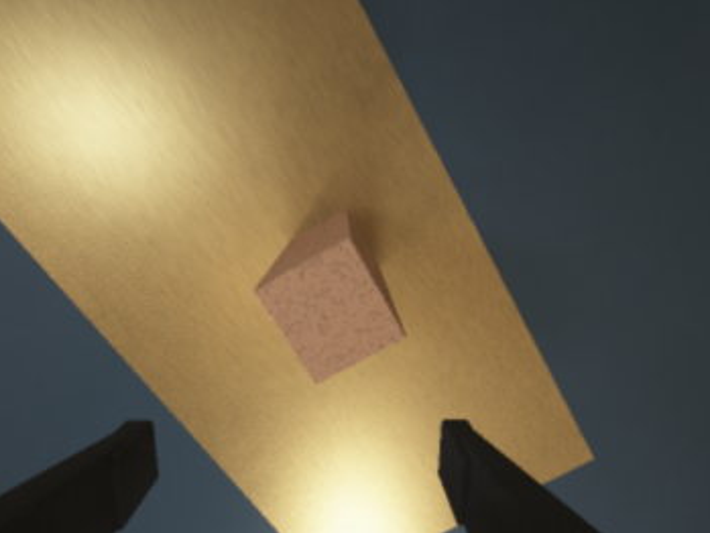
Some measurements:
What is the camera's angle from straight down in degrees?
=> 13 degrees
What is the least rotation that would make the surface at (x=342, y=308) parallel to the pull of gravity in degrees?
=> 90 degrees
